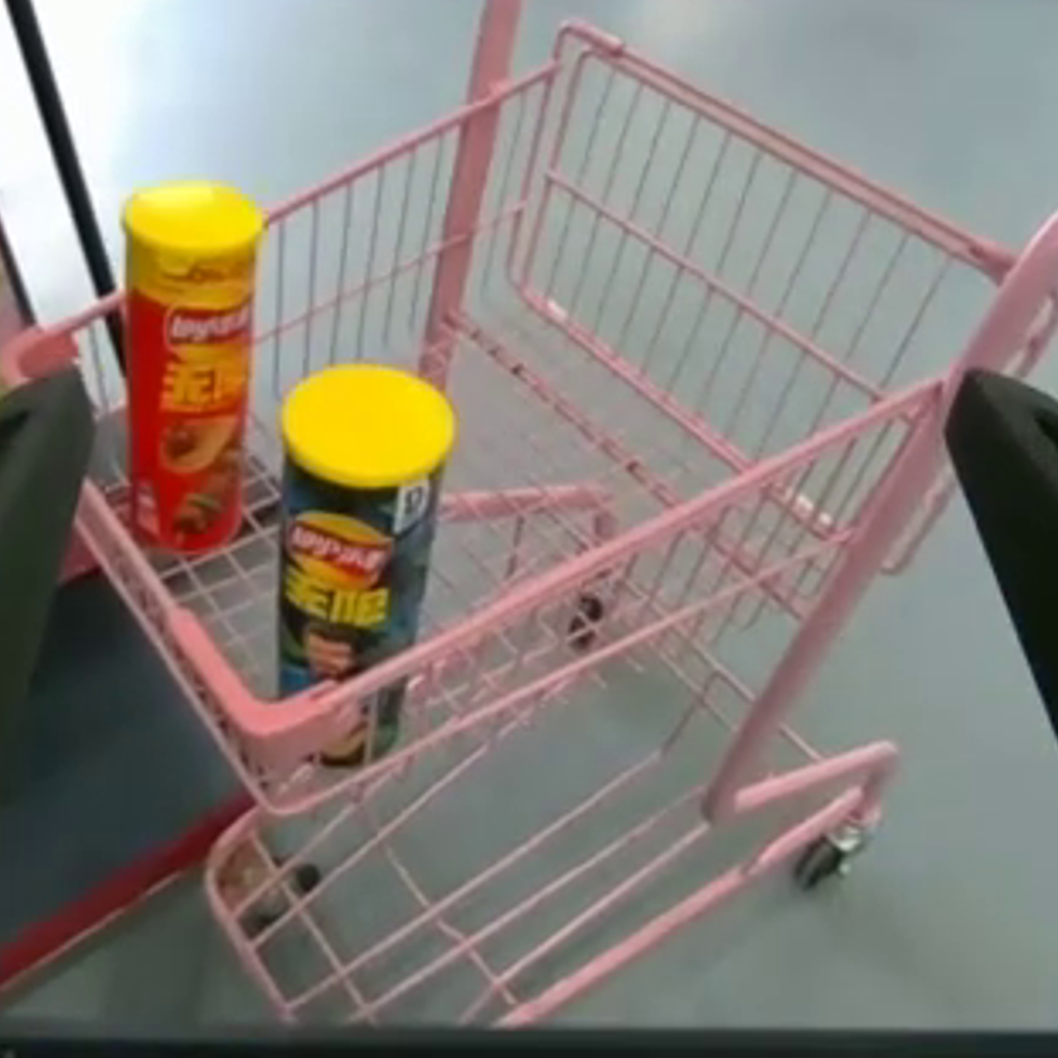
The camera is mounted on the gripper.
Let's figure out how wide the red can @ (188, 362) is. Tell me briefly. Looks like 6.2 centimeters.
Tell me the distance from the viewpoint to the red can @ (188, 362). Tell me briefly. Close to 56.7 centimeters.
Give the 3D distance separating the red can @ (188, 362) and the dark can @ (358, 546). Tell me briefly. Straight line: 17.8 centimeters.
